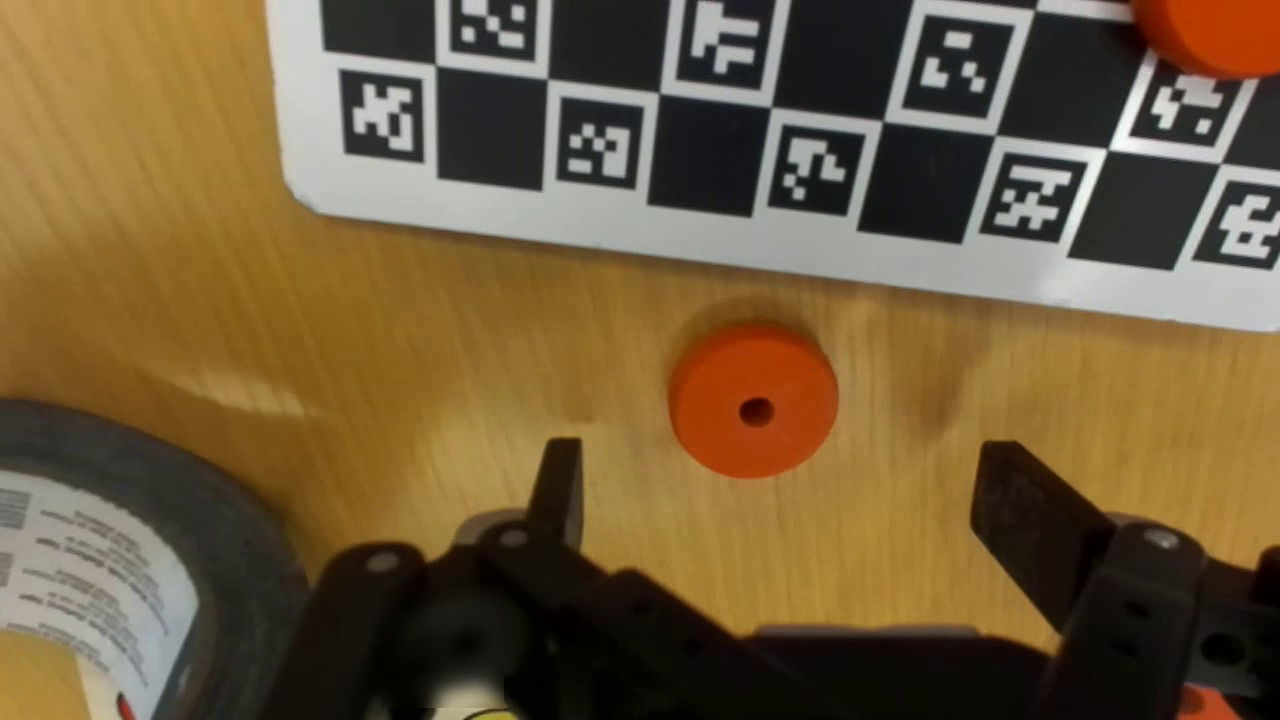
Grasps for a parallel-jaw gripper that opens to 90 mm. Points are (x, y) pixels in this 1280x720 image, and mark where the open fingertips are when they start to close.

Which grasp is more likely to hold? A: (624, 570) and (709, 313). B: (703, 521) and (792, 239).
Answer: B

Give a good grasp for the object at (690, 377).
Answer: [[627, 428], [879, 357]]

